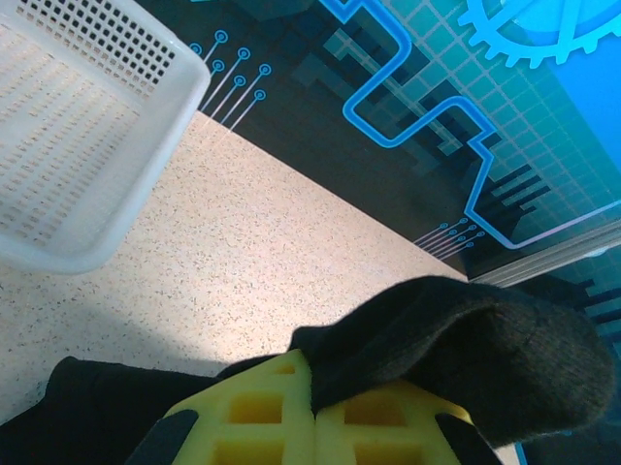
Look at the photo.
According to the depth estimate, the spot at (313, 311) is 56.5 cm from the camera.
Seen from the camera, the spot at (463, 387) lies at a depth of 7.2 cm.
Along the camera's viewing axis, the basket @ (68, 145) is 41.9 cm out.
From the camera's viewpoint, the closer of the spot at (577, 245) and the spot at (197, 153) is the spot at (197, 153).
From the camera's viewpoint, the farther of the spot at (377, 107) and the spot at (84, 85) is the spot at (377, 107).
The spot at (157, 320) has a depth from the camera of 40.0 cm.
